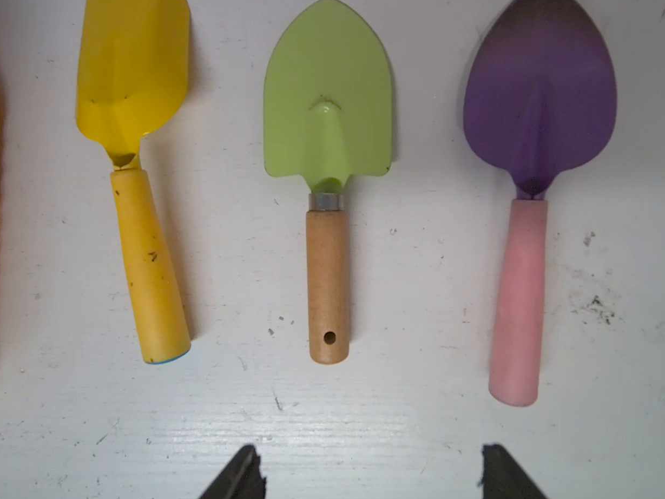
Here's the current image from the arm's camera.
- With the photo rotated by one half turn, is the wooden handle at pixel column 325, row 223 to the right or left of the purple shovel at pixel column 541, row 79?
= right
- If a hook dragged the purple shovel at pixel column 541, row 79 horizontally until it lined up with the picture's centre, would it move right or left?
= left
